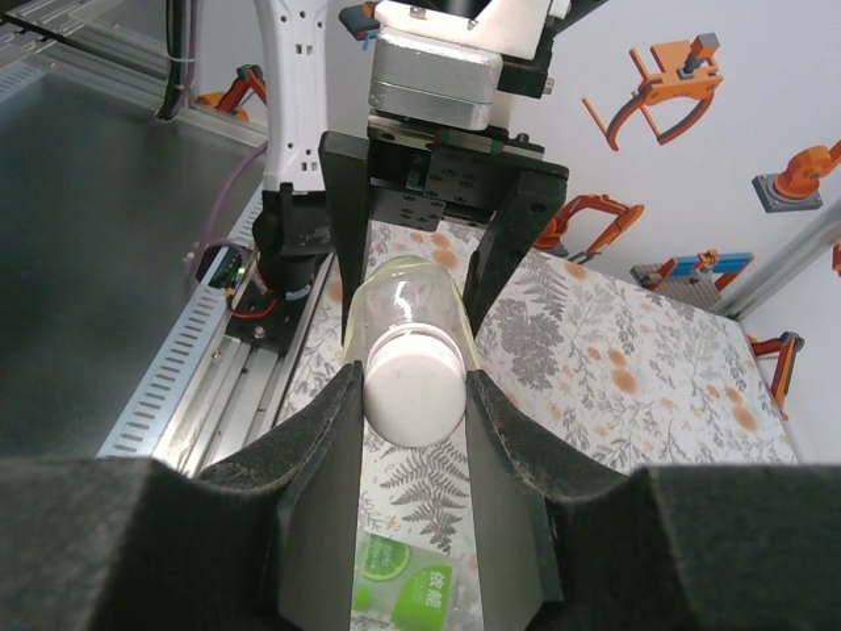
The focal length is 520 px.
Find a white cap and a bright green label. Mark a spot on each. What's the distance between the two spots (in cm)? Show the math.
White cap: pixel (415, 391), depth ≈ 13.8 cm
Bright green label: pixel (422, 607), depth ≈ 39.2 cm
Difference in the image plane ≈ 20.4 cm
Depth difference = 39.2 - 13.8 = 25.4 cm
Straight-line distance = √(difference in the image plane² + depth difference²) = √(20.4² + 25.4²) = 32.6 cm
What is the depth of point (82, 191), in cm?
61.9
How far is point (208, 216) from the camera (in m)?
0.662
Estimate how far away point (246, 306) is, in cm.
57.5
